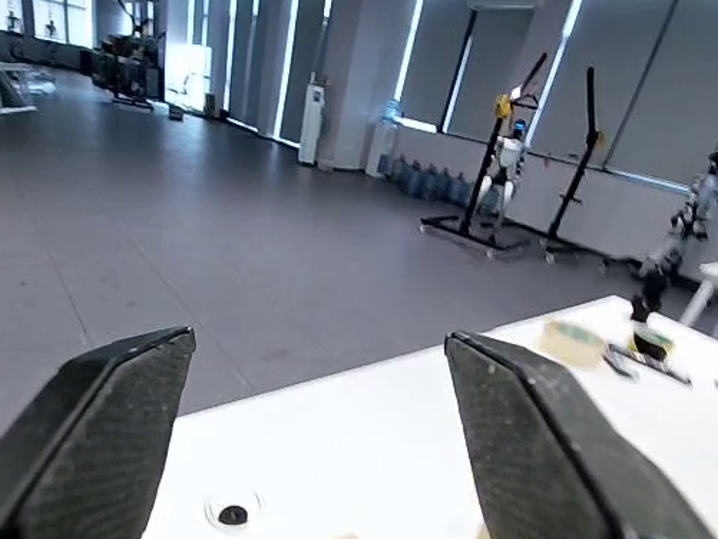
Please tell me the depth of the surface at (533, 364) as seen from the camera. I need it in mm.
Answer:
73 mm
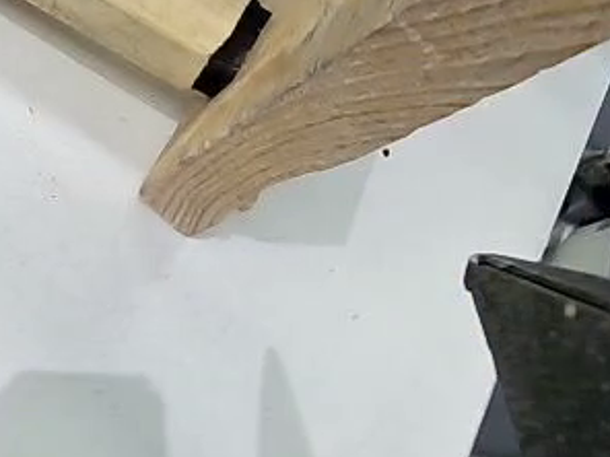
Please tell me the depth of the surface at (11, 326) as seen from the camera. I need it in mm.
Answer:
146 mm
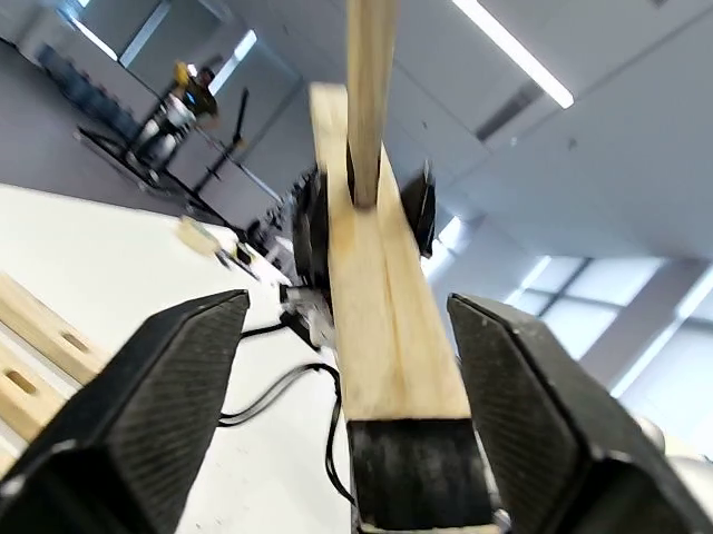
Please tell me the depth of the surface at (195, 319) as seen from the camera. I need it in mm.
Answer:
72 mm
